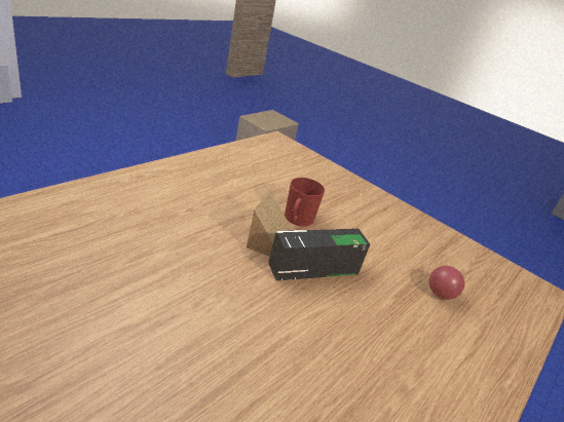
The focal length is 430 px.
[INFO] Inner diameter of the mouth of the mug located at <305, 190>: 76 mm
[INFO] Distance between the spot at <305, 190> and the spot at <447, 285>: 371 mm
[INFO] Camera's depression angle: 32°
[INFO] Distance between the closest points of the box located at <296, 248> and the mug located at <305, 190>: 98 mm
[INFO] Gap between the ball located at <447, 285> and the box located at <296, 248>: 136 mm
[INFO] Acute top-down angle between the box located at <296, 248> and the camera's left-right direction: 19°
